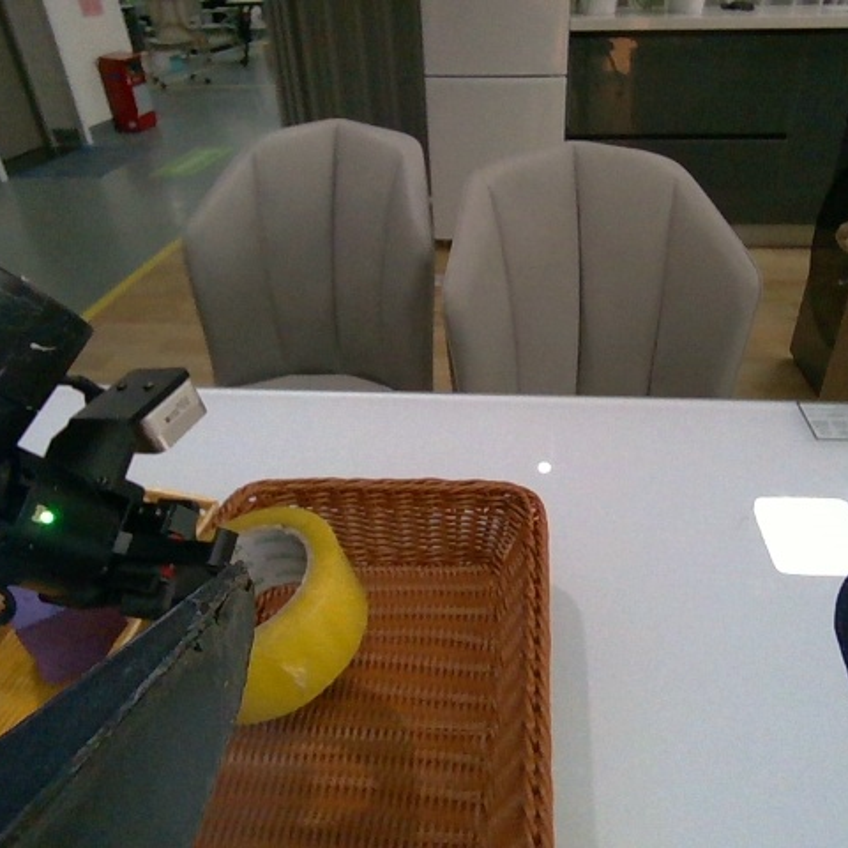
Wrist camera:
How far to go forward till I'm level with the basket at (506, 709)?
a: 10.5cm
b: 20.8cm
b
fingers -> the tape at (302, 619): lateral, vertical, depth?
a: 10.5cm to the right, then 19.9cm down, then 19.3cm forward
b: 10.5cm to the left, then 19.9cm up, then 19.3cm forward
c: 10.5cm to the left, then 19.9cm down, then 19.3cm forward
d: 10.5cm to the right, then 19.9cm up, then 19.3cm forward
c
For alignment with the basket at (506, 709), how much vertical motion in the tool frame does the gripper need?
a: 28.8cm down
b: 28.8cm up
a
